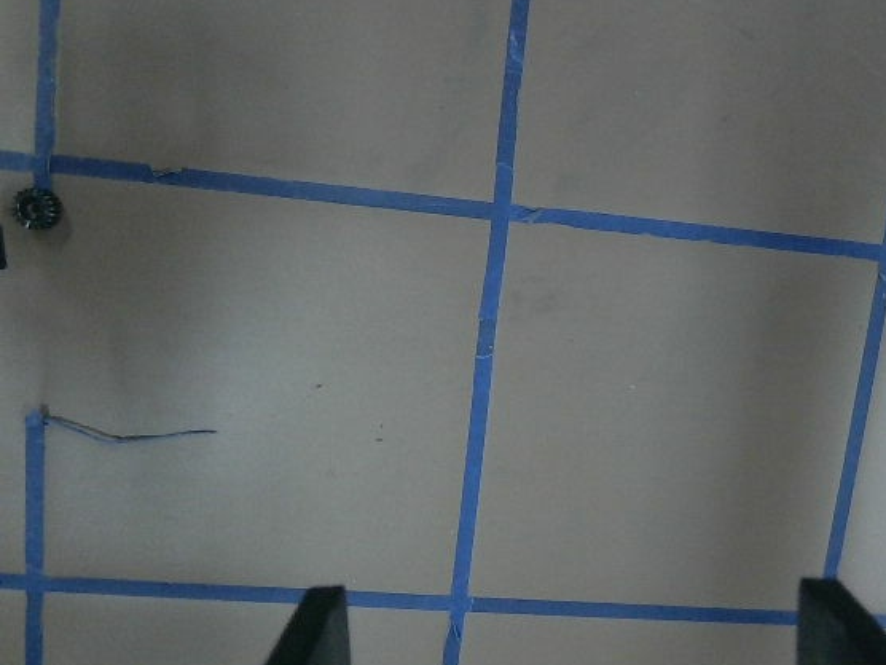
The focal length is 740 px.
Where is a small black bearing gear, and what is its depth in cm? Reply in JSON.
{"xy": [37, 204], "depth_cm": 39.5}
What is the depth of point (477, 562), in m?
0.455
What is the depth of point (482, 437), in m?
0.443
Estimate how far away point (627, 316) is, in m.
0.440
